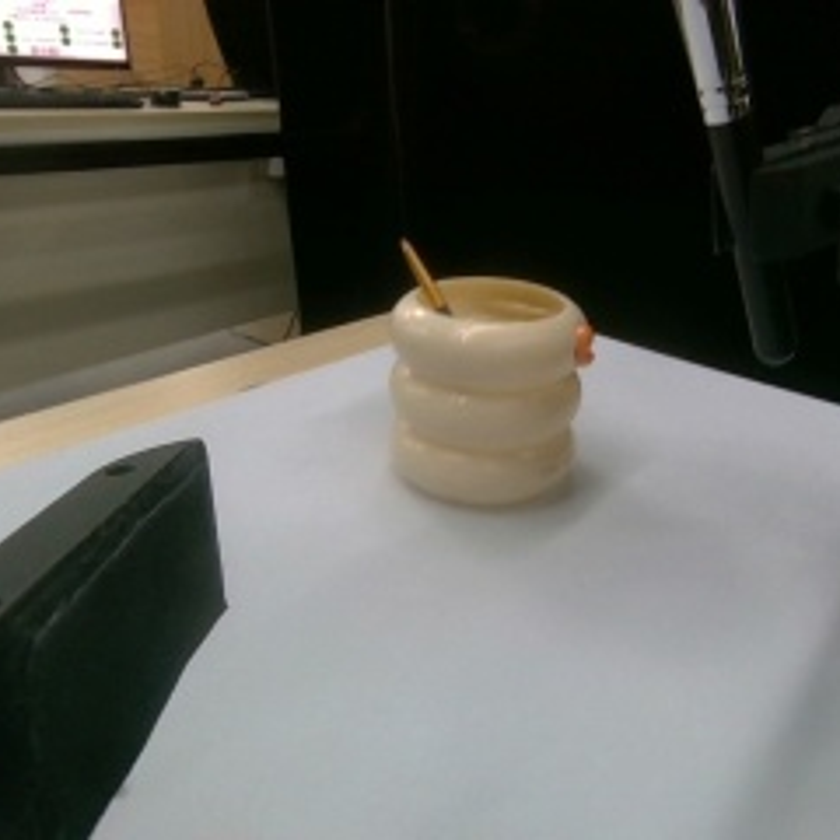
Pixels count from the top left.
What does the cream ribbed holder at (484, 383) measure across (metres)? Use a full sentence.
The true width of the cream ribbed holder at (484, 383) is 0.094 meters.
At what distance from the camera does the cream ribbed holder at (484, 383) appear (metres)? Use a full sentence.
The camera is separated from the cream ribbed holder at (484, 383) by 0.360 meters.
